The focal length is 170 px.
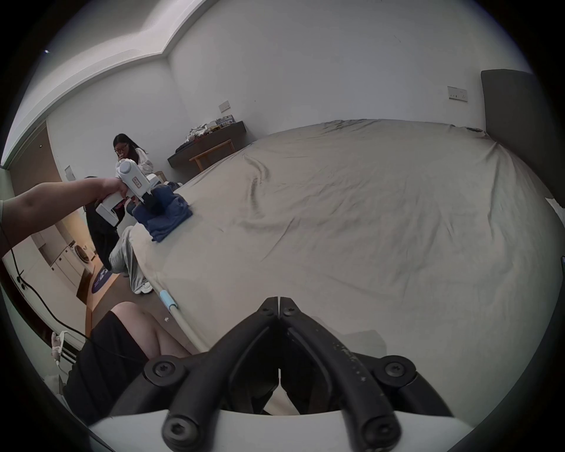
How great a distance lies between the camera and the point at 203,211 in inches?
19.05

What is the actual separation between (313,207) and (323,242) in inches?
3.78

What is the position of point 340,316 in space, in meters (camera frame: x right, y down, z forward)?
(0.062, 0.096, 0.154)

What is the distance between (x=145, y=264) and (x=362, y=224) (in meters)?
0.54

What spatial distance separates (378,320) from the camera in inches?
5.35

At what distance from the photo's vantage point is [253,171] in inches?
24.61

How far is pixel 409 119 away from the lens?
32.13 inches

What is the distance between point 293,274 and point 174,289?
0.731 feet

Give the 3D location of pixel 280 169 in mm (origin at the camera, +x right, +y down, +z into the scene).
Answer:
(-6, -196, 549)

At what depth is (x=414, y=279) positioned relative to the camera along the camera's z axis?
15.1 cm

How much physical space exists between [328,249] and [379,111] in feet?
4.26

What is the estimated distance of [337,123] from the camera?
103.7 centimetres

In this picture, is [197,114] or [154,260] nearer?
[154,260]

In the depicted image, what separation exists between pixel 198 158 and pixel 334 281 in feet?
4.89

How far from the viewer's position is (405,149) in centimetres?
42.4

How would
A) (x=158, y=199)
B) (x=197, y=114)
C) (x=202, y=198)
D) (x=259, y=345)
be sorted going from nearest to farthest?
(x=259, y=345) → (x=158, y=199) → (x=202, y=198) → (x=197, y=114)

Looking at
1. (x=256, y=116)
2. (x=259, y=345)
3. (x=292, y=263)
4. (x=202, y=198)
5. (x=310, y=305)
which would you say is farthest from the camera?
(x=256, y=116)

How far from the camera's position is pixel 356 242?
0.22 metres

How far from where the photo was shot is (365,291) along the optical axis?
0.17m

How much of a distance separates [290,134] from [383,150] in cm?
87.6

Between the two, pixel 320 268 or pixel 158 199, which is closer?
pixel 320 268

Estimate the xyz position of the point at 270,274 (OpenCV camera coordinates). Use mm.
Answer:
(-17, 67, 228)

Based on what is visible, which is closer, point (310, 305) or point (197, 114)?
point (310, 305)
